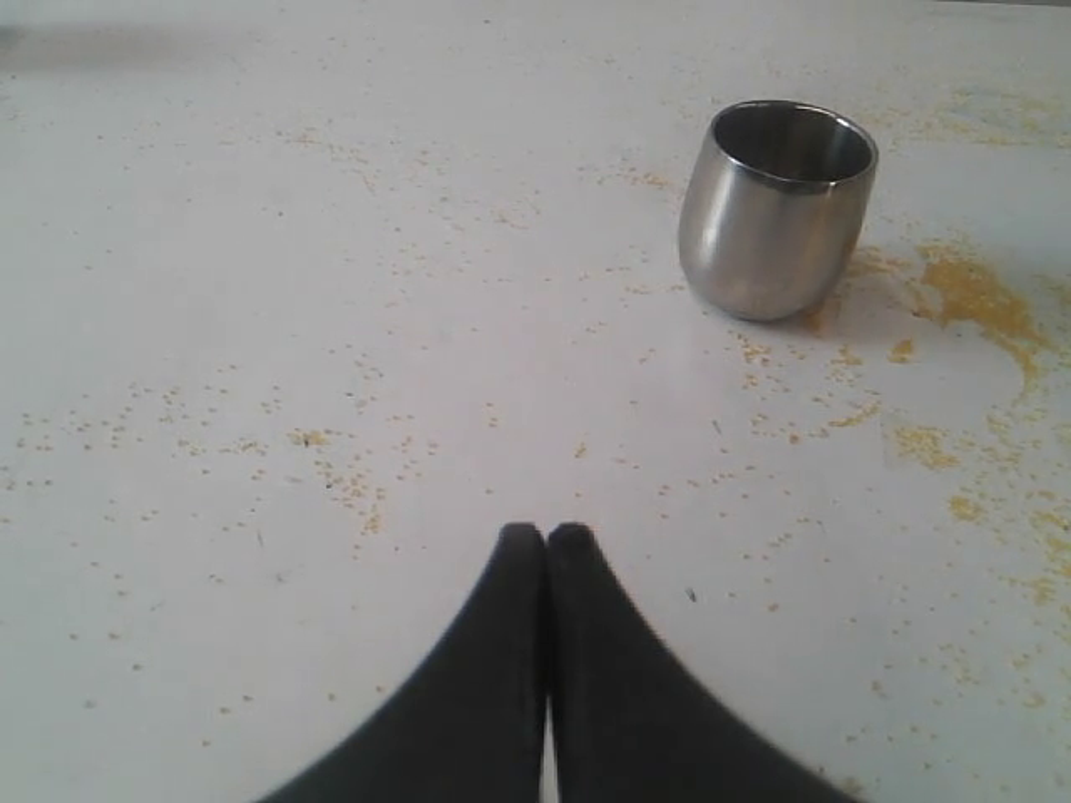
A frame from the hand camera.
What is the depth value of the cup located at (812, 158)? About 351 millimeters from the camera.
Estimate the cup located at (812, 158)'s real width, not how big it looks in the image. Something like 70 millimeters.
